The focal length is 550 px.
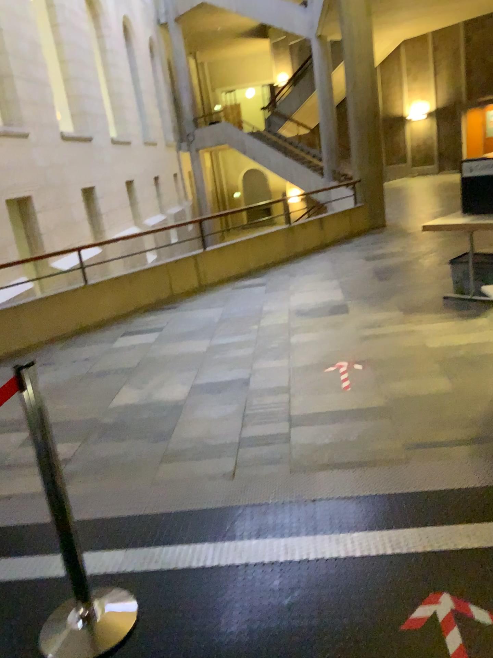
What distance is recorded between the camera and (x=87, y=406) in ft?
13.5

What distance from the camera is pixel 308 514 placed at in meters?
2.46

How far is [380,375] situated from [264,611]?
7.37ft

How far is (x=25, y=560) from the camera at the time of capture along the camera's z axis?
2432 mm

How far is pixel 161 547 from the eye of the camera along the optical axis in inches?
92.2

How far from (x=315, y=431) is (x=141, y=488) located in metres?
1.05

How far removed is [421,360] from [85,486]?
2.49 m

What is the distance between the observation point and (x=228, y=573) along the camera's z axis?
2.15 m

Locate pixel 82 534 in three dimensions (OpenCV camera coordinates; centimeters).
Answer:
(-74, 97, 249)

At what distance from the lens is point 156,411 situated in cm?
386

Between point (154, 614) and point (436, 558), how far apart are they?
1.07 metres

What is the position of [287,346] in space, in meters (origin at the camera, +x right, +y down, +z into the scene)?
(0.36, 0.21, 4.63)

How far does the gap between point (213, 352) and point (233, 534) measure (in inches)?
99.2

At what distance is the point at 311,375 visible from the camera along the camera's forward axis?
4.03 metres

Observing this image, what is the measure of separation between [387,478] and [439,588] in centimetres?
78

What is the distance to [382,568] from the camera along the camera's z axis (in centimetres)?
205

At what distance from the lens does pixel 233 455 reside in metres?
3.11

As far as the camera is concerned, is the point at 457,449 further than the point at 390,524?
Yes

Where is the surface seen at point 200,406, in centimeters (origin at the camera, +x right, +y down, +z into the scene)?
(-32, 59, 383)
